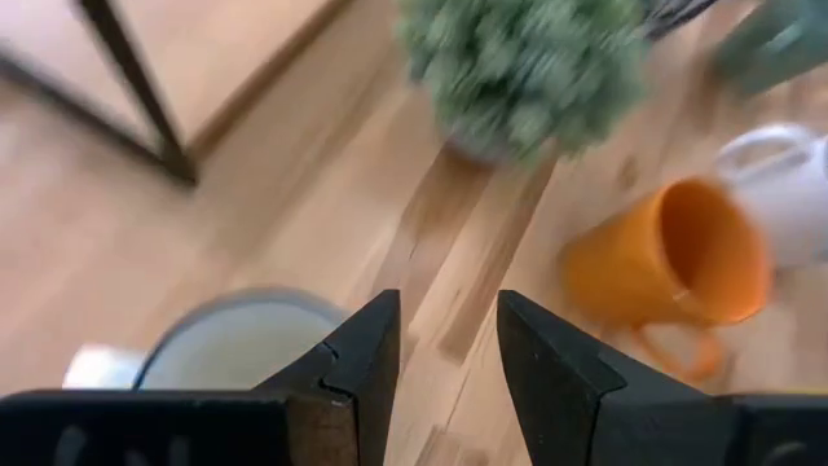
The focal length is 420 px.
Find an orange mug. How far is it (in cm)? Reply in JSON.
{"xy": [634, 277], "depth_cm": 24.5}
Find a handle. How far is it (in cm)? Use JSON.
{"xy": [789, 133], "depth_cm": 32.6}
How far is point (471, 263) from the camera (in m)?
0.298
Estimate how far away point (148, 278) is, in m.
0.234
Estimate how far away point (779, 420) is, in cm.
3.6
